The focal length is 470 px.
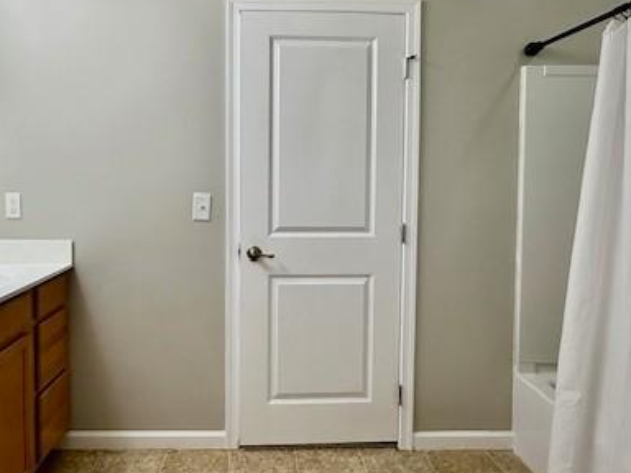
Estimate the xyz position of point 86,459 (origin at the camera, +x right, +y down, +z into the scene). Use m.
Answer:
(-1.01, 0.96, 2.05)

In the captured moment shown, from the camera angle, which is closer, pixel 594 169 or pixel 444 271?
pixel 594 169

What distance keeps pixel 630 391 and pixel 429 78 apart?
1.36 metres

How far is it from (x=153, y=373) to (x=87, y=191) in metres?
0.87

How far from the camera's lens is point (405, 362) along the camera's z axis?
227 centimetres

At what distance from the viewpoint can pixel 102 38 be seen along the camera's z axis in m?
1.92

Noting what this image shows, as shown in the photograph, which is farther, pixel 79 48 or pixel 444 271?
pixel 444 271

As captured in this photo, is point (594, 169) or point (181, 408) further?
point (181, 408)

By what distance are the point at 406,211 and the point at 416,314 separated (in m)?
0.47

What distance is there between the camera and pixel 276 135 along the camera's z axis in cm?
205

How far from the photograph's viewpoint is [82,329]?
2.06m

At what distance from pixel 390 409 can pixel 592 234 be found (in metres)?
1.15

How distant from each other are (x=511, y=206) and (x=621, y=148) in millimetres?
637

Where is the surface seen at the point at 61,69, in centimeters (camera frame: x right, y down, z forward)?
(-112, -73, 191)

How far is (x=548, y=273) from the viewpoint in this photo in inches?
90.6

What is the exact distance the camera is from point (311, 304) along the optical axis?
2.18 m

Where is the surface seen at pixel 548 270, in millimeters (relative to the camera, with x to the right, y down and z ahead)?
(1028, 138, 2300)

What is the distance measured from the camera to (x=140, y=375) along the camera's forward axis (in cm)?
213

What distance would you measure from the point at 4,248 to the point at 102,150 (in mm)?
616

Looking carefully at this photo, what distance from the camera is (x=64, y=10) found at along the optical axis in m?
1.88

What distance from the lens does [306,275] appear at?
7.08 feet
